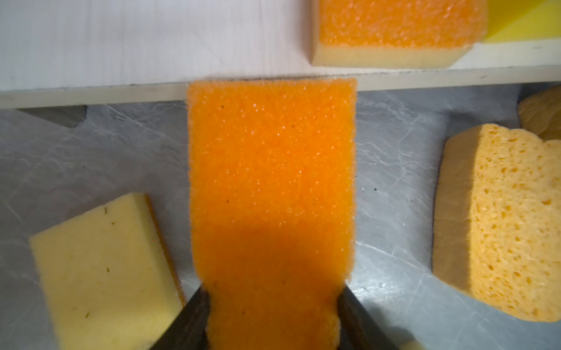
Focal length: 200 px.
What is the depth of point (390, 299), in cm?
15.1
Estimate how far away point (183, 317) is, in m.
0.067
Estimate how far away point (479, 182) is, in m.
0.130
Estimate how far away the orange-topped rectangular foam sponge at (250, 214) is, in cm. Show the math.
Actual span ≈ 6.8 cm
Endpoints: (190, 214), (354, 214)
Apparent span = 354 − 190 = 164 px
Depth = focal length × actual span ÷ apparent span = 200 × 6.8 ÷ 164 = 8.3 cm
